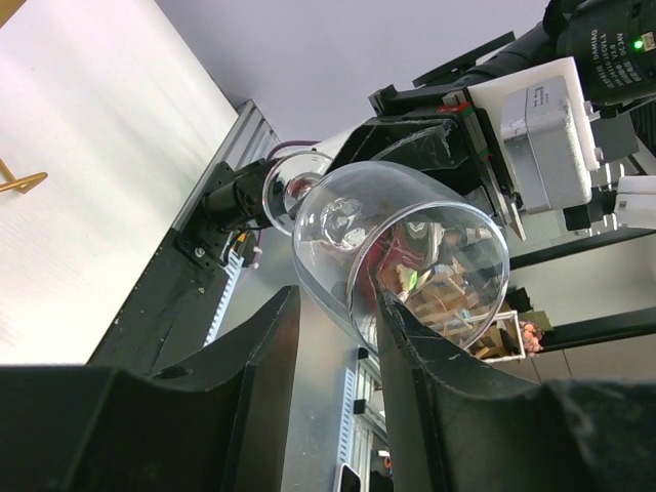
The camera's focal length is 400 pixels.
How much distance separates the camera from point (484, 249)?
15.4 cm
How much distance separates the camera from point (7, 233)?
35.4 cm
How much distance separates the camera from point (628, 304)?
390.8 cm
How much distance separates the camera from point (623, 327)?
369.1 cm
How much distance separates the camera from point (130, 169)?
49.4 cm
How much distance separates the camera from point (494, 201)?
20.5 cm
